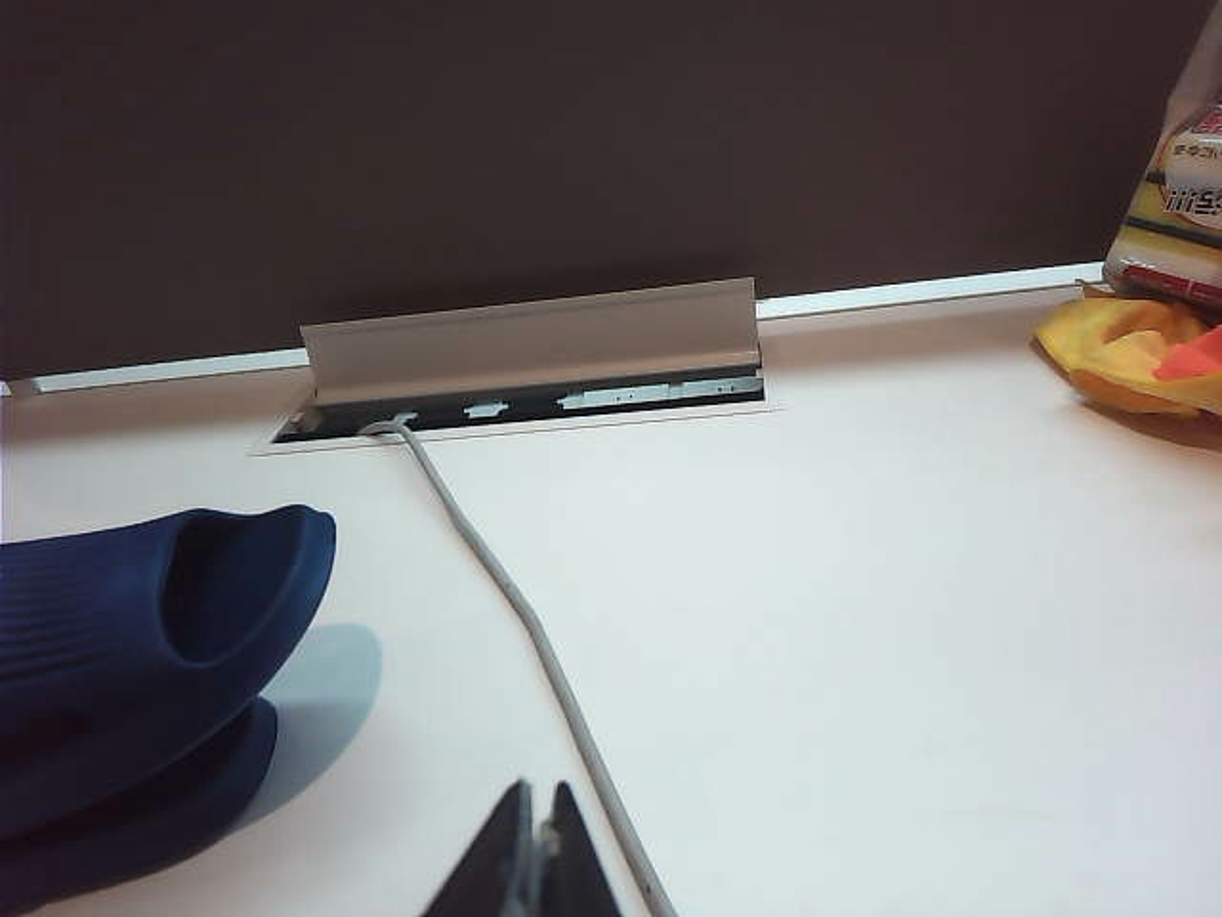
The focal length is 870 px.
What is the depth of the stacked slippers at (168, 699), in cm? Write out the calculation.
Physical size ≈ 14.1 cm
Opposite edges: (168, 516), (168, 866)
Size in the image = 866 − 516 = 350 px
Distance from the camera = focal length × physical size / size in the image = 870 × 14.1 / 350 = 35.0 cm
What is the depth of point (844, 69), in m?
0.60
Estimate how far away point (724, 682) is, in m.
0.39
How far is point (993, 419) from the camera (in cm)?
53.9
